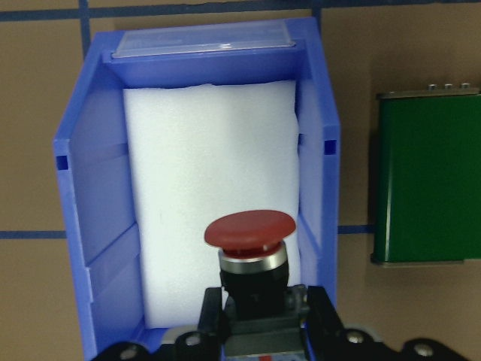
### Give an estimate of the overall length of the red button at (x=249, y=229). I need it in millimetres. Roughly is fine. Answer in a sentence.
The estimate for the length of the red button at (x=249, y=229) is 34 mm.

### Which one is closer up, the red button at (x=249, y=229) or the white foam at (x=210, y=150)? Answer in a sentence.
Of the two, the red button at (x=249, y=229) and the white foam at (x=210, y=150), the one nearest the camera is the red button.

